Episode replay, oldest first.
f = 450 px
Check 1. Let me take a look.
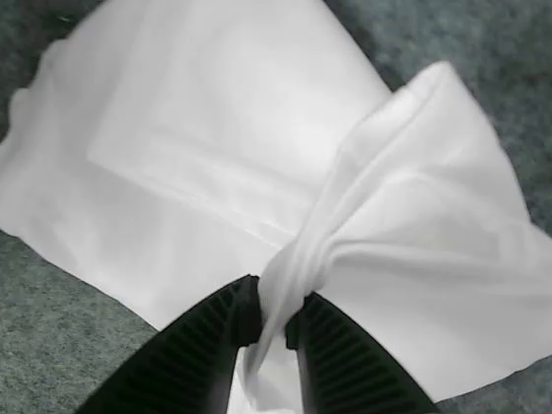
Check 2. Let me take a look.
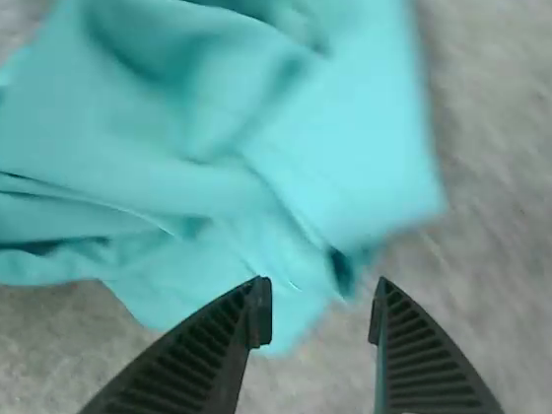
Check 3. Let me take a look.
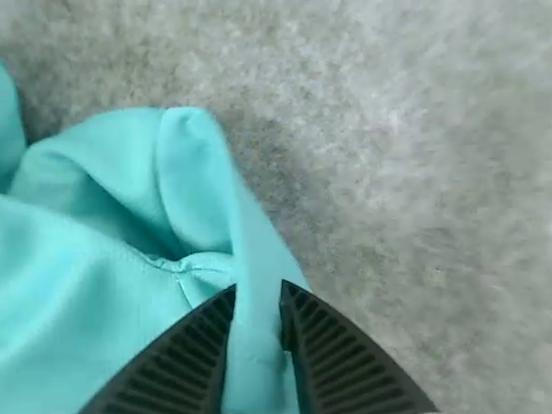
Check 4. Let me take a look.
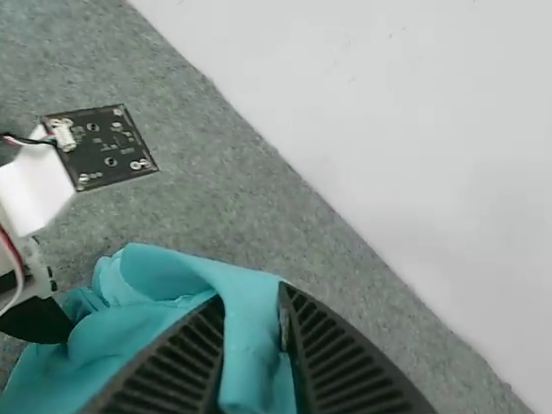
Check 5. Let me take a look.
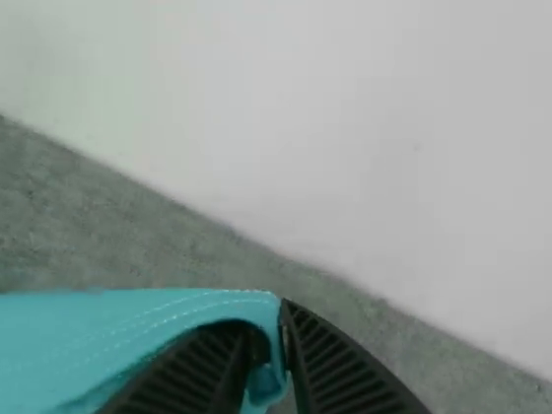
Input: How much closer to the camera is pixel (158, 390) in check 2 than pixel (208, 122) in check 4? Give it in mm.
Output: 393 mm
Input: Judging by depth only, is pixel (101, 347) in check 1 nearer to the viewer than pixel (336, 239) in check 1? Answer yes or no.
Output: no
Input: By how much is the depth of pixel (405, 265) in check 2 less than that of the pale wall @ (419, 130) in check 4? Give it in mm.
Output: 173 mm
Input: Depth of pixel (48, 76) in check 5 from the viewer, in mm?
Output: about 307 mm
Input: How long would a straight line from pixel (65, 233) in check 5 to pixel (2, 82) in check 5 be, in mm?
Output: about 116 mm
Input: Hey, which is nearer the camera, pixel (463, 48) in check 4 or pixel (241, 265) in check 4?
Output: pixel (463, 48) in check 4
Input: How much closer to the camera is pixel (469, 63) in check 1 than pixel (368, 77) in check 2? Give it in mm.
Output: 30 mm
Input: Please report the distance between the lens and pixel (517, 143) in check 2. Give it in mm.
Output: about 221 mm
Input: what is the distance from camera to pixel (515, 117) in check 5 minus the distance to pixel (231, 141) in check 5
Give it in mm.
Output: about -52 mm
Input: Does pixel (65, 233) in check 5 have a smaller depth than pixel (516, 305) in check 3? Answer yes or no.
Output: no
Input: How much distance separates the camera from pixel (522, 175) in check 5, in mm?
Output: about 290 mm
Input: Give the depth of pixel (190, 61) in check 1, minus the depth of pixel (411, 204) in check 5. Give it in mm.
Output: -167 mm
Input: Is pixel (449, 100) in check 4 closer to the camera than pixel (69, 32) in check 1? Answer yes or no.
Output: no
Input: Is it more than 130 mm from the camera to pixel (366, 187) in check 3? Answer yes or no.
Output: yes
